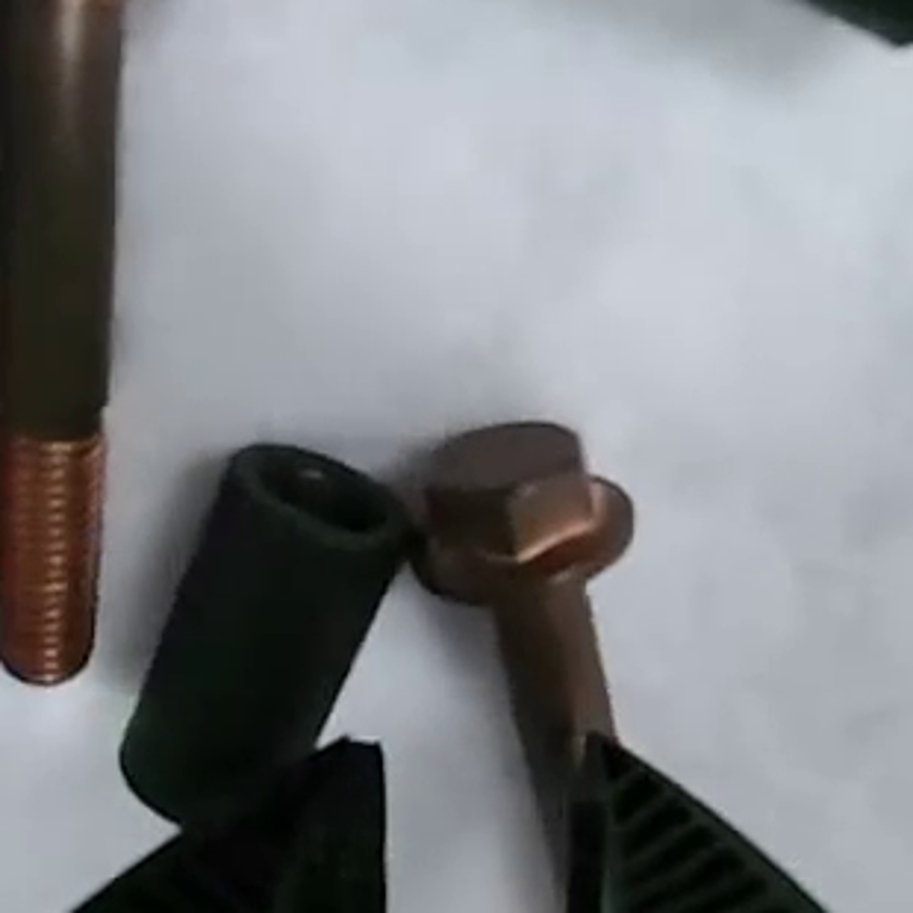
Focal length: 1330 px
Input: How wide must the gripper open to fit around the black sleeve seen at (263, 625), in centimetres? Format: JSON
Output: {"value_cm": 1.9}
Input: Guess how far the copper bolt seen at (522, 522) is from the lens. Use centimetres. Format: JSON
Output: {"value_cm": 12.7}
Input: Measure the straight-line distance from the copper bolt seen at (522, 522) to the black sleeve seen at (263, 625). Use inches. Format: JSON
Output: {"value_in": 1.0}
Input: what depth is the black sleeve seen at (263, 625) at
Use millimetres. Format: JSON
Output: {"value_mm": 125}
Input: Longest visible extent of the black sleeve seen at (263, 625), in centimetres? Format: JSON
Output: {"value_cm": 4.1}
